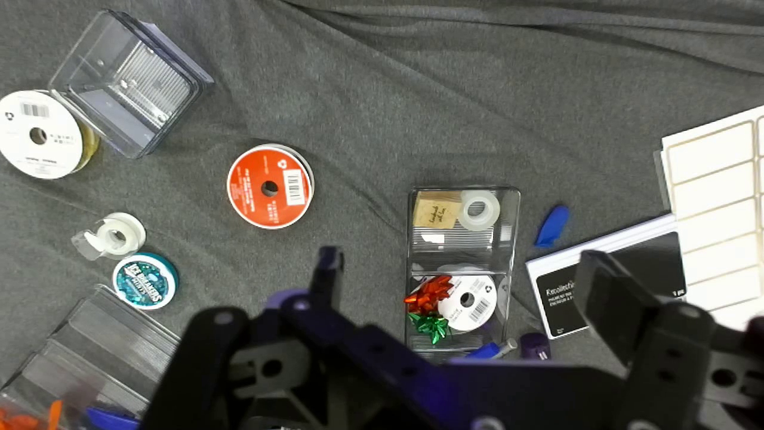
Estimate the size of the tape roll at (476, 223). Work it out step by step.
True size ≈ 5.3 cm
Edge pixels: (479, 190), (479, 230)
Size in pixels = 230 − 190 = 40 px
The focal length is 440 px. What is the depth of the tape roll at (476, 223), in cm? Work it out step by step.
Distance from the camera = focal length × true size / size in pixels = 440 × 5.3 / 40 = 58.3 cm
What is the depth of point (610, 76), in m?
0.512
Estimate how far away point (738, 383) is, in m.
0.113
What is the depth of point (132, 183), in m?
0.545
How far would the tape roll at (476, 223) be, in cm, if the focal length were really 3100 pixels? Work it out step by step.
Distance from the camera = focal length × true size / size in pixels = 3100 × 5.3 / 40 = 410.8 cm
